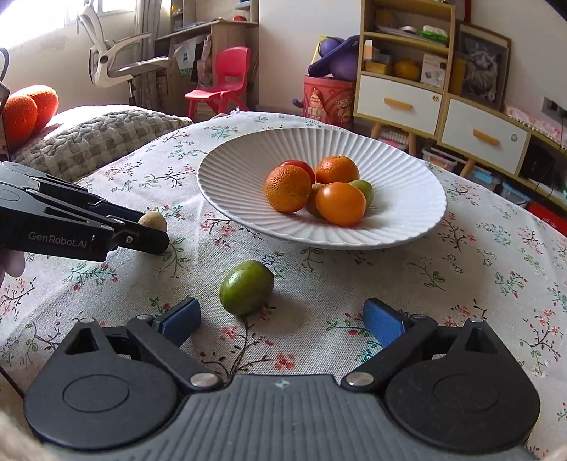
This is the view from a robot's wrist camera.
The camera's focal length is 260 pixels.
the point at (383, 124) camera depth: 40.8 inches
the white ribbed plate at pixel (408, 184) camera distance: 8.6 inches
the point at (302, 16) / the white ribbed plate at pixel (408, 184) distance: 59.4 inches
larger camera distance the quilted cushion at pixel (96, 138) or the green fruit at pixel (246, 287): The quilted cushion
depth to the point at (285, 71): 54.2 inches
depth reading for the point at (460, 193): 11.0 inches
depth offset the point at (285, 48) relative to the point at (266, 198): 41.9 inches
